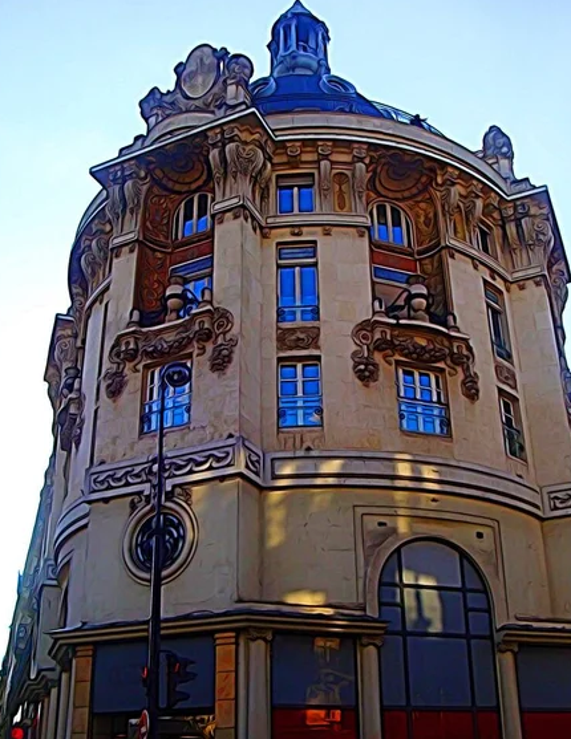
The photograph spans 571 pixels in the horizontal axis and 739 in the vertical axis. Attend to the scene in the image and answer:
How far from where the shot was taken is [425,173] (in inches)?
978

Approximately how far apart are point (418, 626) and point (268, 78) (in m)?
22.4

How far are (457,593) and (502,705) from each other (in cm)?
251

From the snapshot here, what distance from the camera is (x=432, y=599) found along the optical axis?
19.4 meters

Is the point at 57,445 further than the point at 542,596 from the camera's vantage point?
Yes

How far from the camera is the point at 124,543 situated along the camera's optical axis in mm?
19628

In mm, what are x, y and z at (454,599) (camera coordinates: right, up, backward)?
(3841, -5213, -19588)

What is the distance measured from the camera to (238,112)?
23.2 metres

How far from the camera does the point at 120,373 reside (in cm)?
2210

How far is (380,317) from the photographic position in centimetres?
2172

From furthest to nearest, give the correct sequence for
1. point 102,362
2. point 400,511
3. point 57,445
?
1. point 57,445
2. point 102,362
3. point 400,511

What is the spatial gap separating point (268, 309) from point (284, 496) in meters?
5.13

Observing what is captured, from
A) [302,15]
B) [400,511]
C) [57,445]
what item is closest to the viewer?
[400,511]

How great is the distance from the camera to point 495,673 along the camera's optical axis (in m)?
19.0

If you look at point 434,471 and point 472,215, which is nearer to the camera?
point 434,471

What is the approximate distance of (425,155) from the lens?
80.6ft

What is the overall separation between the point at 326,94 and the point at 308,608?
18.8 meters

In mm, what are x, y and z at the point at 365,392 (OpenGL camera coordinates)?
(1952, -549, -21009)

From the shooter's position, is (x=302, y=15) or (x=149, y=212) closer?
(x=149, y=212)

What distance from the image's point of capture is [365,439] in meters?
20.5

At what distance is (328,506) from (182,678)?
7.80 meters

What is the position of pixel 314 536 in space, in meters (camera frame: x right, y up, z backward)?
(0.64, -3.73, -19.24)

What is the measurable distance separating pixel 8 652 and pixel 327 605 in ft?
143
